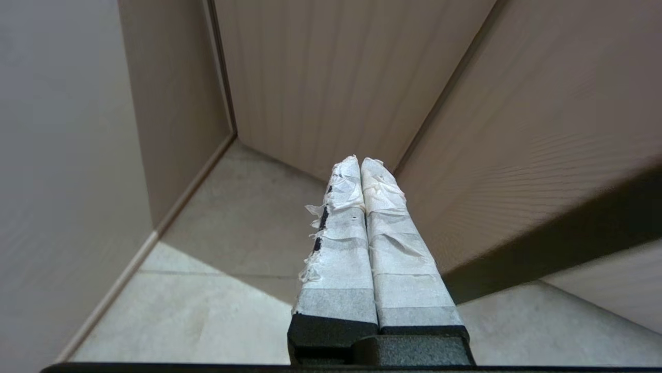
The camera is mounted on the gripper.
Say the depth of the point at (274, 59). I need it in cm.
Approximately 61.6 centimeters.
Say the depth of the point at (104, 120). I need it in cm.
The point at (104, 120) sits about 52.3 centimeters away.
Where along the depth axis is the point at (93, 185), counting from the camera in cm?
I'd say 56.4 centimeters.
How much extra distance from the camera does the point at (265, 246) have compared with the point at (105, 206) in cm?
25.6 centimeters more distance.
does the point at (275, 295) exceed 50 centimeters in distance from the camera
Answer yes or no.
Yes
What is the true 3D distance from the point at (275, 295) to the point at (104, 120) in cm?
roughly 52.2 centimeters
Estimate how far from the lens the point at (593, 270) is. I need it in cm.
Approximately 76.1 centimeters.
